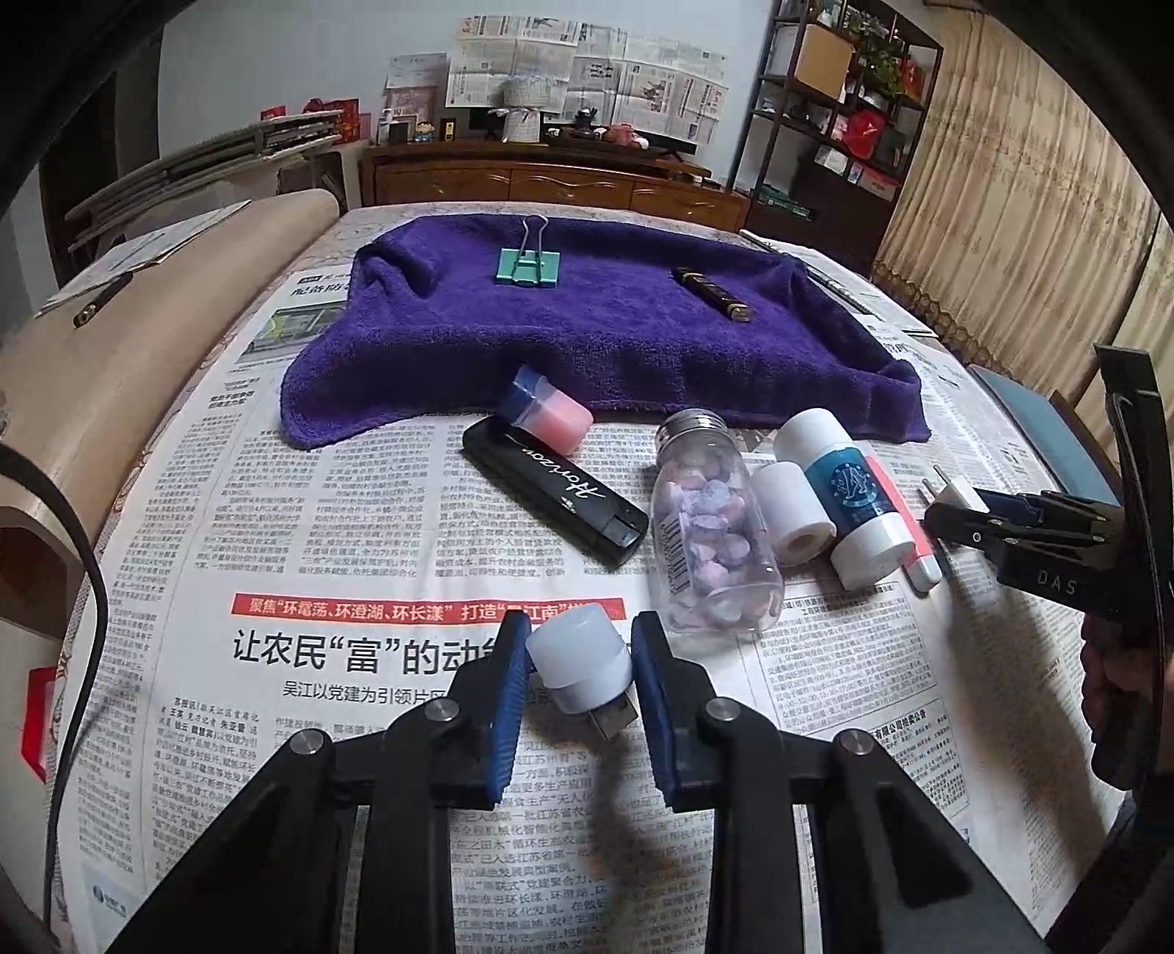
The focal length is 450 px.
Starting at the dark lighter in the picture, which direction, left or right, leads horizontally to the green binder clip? left
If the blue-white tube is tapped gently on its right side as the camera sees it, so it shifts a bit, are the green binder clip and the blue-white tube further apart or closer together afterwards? closer together
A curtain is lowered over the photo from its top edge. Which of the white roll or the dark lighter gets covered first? the dark lighter
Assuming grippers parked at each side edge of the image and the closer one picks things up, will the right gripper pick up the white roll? yes
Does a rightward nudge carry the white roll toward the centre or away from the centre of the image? away from the centre
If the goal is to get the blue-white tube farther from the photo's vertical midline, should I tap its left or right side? left
